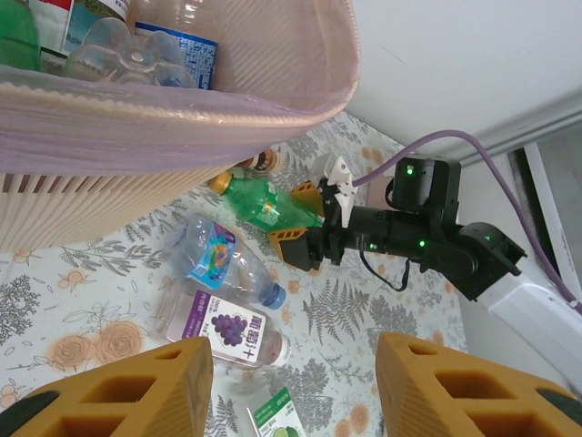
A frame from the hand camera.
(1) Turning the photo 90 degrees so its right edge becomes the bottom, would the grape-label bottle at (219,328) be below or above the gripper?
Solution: above
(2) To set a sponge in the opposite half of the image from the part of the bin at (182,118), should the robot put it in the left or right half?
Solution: right
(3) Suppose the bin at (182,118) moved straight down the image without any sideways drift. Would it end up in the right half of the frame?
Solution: no
